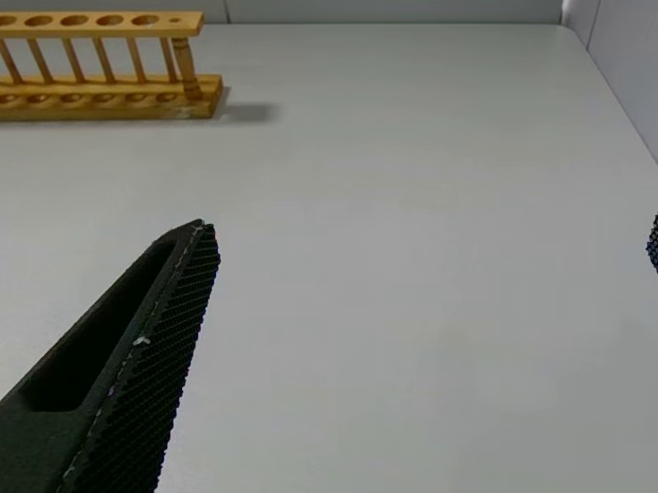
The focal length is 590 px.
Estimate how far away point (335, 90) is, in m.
0.617
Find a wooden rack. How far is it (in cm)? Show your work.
Position in the image: (80, 94)
Edge pixels: (16, 12), (16, 119)
Apparent size = 119 - 12 = 107 px
Physical size ~ 9.3 cm
Distance from the camera = focal length * physical size / apparent size = 590 * 9.3 / 107 = 51.3 cm
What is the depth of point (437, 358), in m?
0.337
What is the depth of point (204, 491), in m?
0.243
